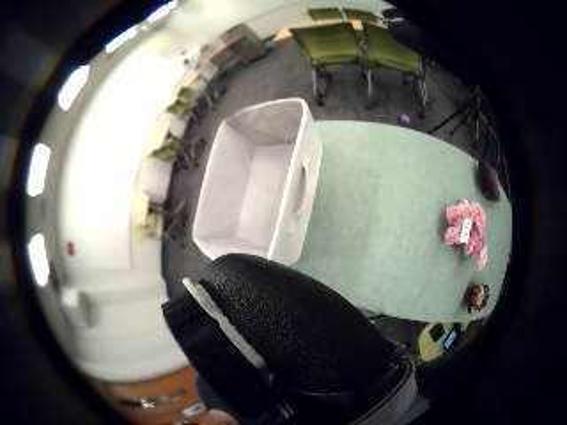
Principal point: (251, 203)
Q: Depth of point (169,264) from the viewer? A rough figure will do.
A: about 218 cm
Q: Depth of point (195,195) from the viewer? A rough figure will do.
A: about 185 cm
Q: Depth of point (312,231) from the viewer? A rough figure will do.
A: about 31 cm
